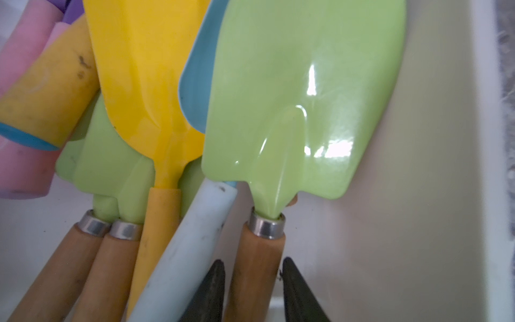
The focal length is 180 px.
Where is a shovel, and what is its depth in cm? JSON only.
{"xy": [308, 59], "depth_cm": 6.4}
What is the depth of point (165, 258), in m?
0.07
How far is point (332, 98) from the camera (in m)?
0.07
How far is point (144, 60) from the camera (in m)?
0.10
